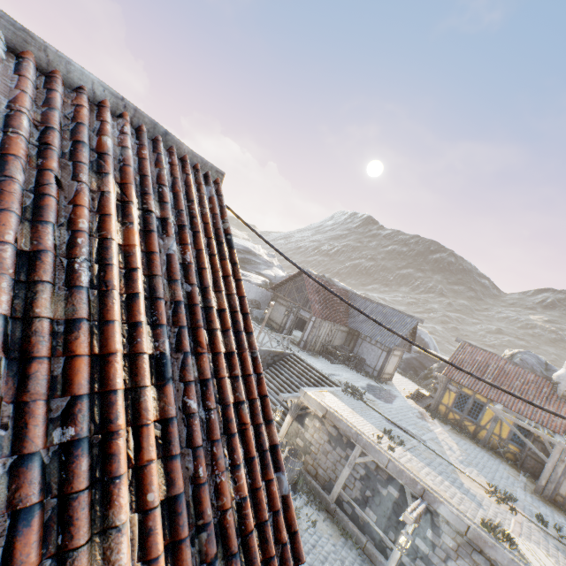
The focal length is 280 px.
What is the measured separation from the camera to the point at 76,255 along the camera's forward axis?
1849 millimetres

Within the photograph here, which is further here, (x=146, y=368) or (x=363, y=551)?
(x=363, y=551)

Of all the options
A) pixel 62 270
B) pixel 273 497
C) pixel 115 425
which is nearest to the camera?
pixel 115 425

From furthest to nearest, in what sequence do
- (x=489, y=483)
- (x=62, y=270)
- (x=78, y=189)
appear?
(x=489, y=483)
(x=78, y=189)
(x=62, y=270)

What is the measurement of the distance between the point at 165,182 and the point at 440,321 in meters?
87.5

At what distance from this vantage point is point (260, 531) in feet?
7.10

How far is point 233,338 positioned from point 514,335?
321 ft

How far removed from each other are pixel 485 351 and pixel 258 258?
93.1 ft

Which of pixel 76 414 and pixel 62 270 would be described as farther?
pixel 62 270

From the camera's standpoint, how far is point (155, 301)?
2.22 m

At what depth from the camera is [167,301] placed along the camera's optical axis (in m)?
2.35

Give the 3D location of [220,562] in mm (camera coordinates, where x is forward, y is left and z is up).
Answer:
(1834, 404, -1808)

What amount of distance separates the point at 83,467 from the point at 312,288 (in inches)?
875

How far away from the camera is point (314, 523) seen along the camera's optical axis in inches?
421

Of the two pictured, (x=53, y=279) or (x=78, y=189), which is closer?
(x=53, y=279)

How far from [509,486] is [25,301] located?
19.9m

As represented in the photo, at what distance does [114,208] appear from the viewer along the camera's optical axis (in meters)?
2.25

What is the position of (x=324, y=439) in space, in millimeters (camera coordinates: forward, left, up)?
(13188, -1916, -7315)

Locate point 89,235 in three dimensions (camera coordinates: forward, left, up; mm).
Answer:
(2008, 1371, 336)

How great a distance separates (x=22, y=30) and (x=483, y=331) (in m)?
94.8

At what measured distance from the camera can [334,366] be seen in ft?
71.8

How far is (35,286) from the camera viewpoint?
1.59m

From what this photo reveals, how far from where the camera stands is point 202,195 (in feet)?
11.2
